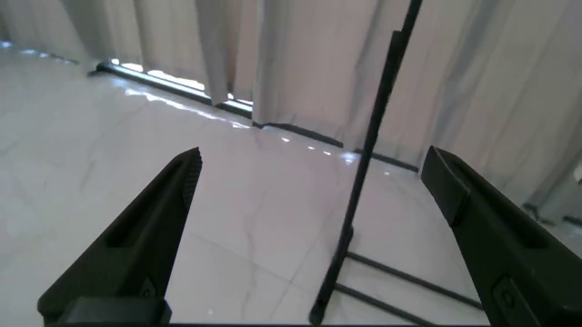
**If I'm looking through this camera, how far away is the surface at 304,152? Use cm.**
149.4

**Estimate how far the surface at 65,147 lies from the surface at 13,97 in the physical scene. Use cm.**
67.1

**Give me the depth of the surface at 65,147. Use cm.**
130.8

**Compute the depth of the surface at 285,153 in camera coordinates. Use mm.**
1463

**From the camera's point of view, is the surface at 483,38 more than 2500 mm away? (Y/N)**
N

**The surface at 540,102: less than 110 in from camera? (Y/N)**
Y

